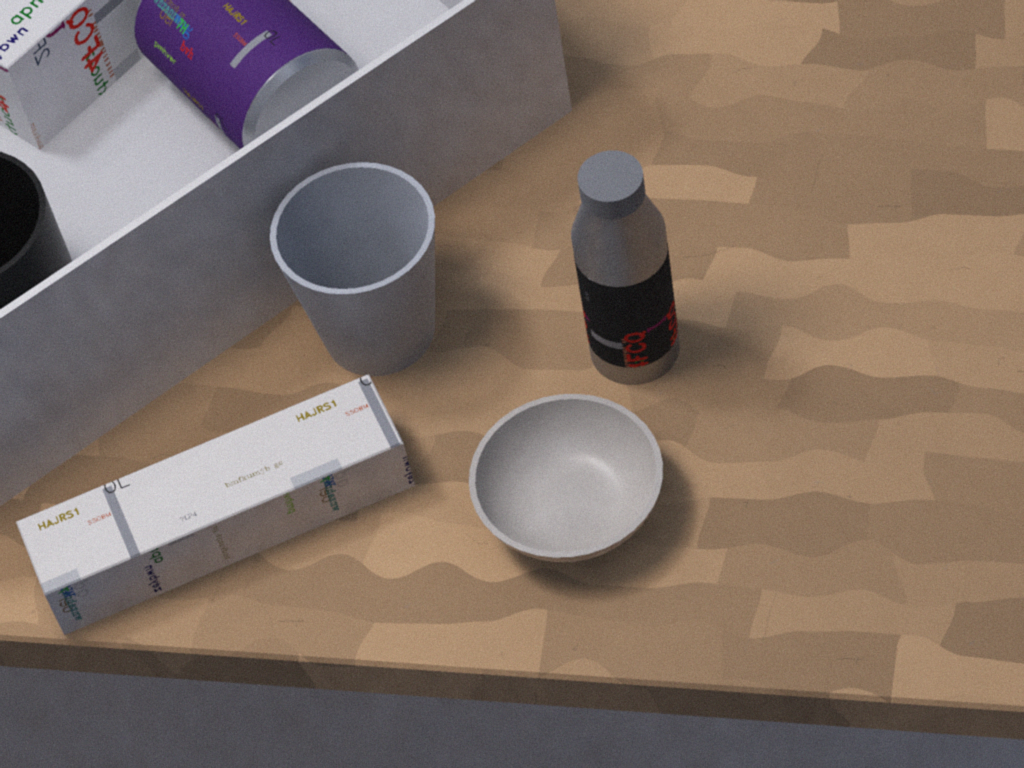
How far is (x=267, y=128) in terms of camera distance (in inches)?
56.69

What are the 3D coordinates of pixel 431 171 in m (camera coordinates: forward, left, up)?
(1.440, 0.041, 0.108)

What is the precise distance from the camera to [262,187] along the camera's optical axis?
1361 mm

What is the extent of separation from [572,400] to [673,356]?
6.4 cm

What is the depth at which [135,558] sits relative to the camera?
1313 millimetres

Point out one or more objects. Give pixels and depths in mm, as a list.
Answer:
- box (216,504): 1323 mm
- bottle (624,272): 1307 mm

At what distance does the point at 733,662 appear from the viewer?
1.29 meters

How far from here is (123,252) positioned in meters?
1.32

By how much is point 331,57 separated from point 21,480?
26.6 cm

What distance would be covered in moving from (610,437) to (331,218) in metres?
0.18

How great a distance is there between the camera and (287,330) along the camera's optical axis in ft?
4.68

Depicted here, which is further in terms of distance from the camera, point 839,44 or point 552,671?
point 839,44

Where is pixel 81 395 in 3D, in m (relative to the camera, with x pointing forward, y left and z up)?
(1.371, 0.209, -0.006)

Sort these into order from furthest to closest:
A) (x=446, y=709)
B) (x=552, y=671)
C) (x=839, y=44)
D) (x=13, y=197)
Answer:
(x=446, y=709) > (x=839, y=44) > (x=13, y=197) > (x=552, y=671)

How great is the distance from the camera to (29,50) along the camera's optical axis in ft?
4.80

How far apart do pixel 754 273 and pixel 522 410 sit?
15.0cm

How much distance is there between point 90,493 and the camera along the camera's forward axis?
1335 millimetres

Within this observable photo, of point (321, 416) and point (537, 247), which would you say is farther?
point (537, 247)
